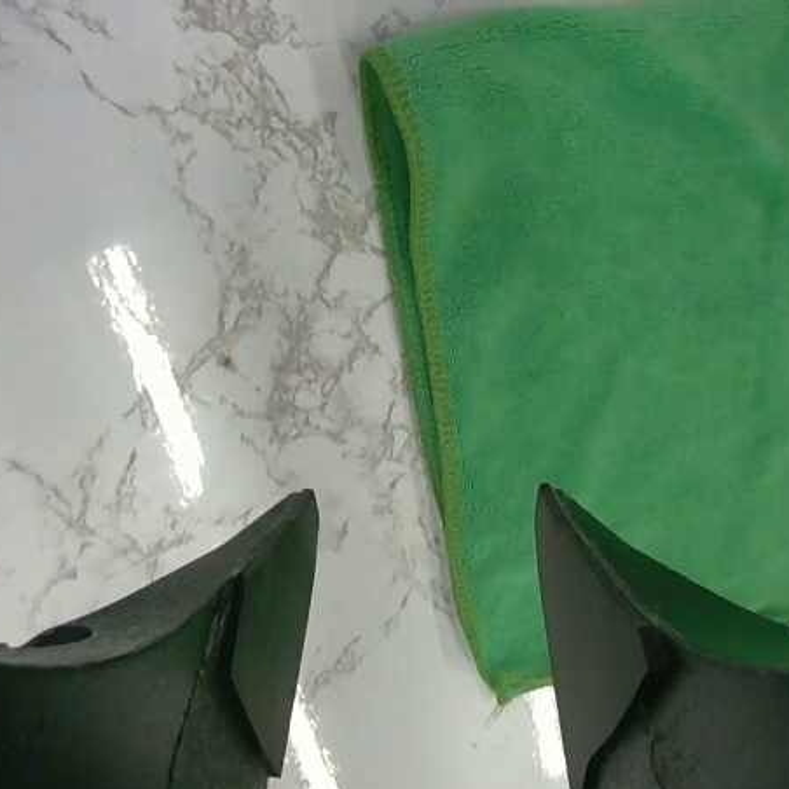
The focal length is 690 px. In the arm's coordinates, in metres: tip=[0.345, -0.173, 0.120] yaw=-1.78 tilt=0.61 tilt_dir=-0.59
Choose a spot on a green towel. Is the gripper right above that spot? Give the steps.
Green towel: at (683, 227)
Where the gripper would land: (349, 380)
Error right in the picture ≈ 0.128 m
Error up in the picture ≈ 0.054 m
Picture right, in the arm's axes = (cos(yaw), sin(yaw)) = (cos(-1.78), sin(-1.78)) = (-0.208, -0.978)
Picture up, in the arm's axes = (-sin(yaw), cos(yaw)) = (0.978, -0.208)
Move = error right × picture right + error up × picture up = 0.128 × (-0.208, -0.978) + 0.054 × (0.978, -0.208) = (0.026, -0.136) m
New position = tip + move = (0.345, -0.173) + (0.026, -0.136) = (0.371, -0.309) m
Distance to move = √(0.026² + (-0.136)²) = 0.138 m
Lined up (within 0.02 m)? 0.138 ≥ 0.02, so no
